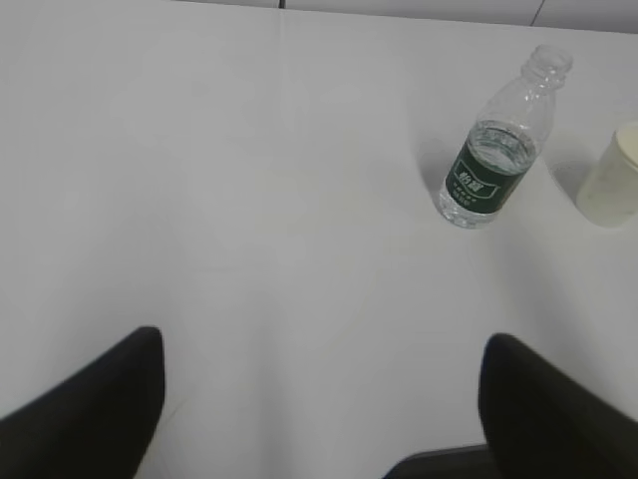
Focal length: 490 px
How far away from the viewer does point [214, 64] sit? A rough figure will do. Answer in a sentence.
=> Point [214, 64] appears at a camera distance of 57 cm.
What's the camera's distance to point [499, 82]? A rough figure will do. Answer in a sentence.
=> Point [499, 82] lies at roughly 63 cm from the camera.
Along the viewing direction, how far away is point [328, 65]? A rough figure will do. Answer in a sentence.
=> From where the picture was taken, point [328, 65] is about 60 cm away.
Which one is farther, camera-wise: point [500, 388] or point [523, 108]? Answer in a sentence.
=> Of point [500, 388] and point [523, 108], the camera is farther from point [523, 108].
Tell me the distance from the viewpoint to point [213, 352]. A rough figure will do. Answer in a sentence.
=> The camera sees point [213, 352] at a depth of 34 cm.
